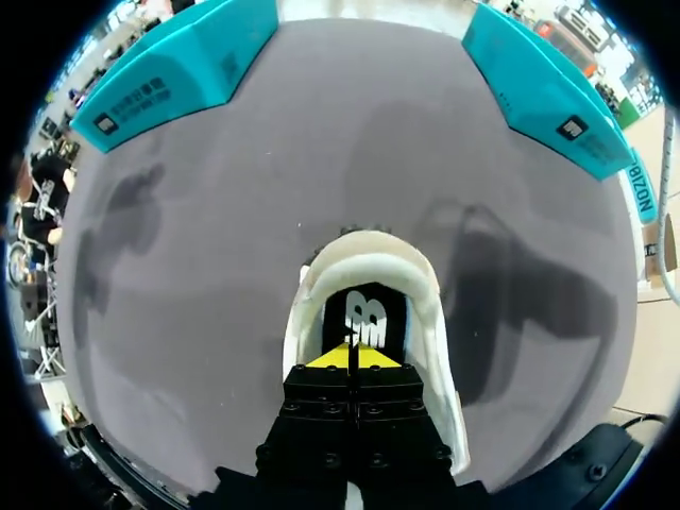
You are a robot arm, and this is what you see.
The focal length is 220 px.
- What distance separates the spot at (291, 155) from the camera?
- The spot at (291, 155) is at a depth of 202 millimetres.
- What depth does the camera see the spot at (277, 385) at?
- From where the picture was taken, the spot at (277, 385) is about 172 millimetres away.
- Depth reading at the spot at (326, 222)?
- The spot at (326, 222) is at a depth of 195 millimetres.
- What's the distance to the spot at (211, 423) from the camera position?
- The spot at (211, 423) has a depth from the camera of 157 millimetres.
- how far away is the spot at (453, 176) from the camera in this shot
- The distance from the camera to the spot at (453, 176) comes out to 211 millimetres.
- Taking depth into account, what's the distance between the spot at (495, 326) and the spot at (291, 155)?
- Between the spot at (495, 326) and the spot at (291, 155), the distance is 273 millimetres.
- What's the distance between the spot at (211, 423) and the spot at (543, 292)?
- The direct distance between the spot at (211, 423) and the spot at (543, 292) works out to 414 millimetres.
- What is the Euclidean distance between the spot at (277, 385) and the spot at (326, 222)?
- Straight-line distance, the spot at (277, 385) to the spot at (326, 222): 155 millimetres.
